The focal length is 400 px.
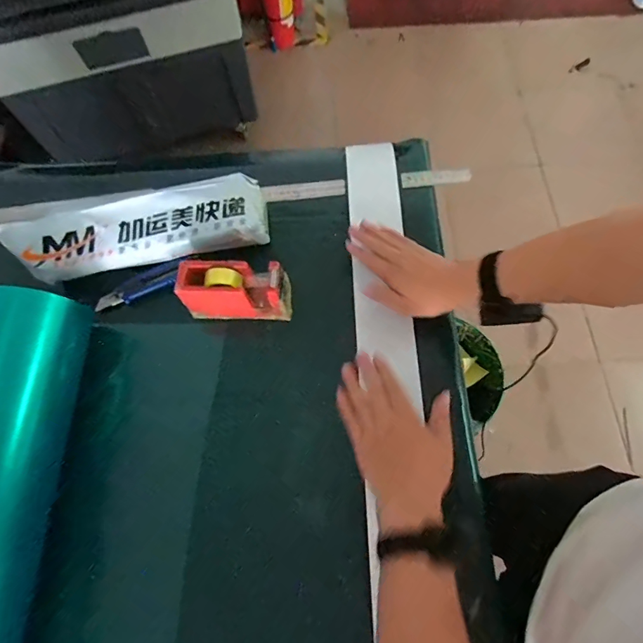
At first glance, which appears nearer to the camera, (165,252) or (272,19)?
(165,252)

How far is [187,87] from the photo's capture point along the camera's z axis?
1.382m

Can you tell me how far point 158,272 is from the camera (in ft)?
1.876

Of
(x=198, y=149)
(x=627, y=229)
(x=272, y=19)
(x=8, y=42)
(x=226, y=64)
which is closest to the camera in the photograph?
(x=627, y=229)

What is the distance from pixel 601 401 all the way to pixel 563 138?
950 mm

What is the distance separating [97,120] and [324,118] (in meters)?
1.042

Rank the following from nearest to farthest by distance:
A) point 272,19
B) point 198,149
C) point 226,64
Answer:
point 226,64 → point 198,149 → point 272,19

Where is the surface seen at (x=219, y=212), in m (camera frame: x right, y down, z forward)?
(-0.138, -0.147, 0.537)

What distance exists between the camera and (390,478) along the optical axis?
0.402 meters

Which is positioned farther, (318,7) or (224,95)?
(318,7)

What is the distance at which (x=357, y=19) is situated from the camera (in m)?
2.127

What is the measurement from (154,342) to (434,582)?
47.5 cm

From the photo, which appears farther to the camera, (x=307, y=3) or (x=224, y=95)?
(x=307, y=3)

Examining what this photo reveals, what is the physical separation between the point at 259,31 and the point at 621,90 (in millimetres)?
1530

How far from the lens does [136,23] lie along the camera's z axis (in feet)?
3.728

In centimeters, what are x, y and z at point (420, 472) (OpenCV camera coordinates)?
(10.1, 15.3, 40.4)

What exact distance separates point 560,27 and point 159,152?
5.880 ft

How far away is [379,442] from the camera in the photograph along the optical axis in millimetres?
421

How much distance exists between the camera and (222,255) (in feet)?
1.930

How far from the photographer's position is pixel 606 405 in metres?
1.205

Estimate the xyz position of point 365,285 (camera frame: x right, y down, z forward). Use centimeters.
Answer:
(5.8, -4.7, 52.3)

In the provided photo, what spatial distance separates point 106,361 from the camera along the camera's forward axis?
56.0 centimetres

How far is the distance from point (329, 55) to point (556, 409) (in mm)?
1786
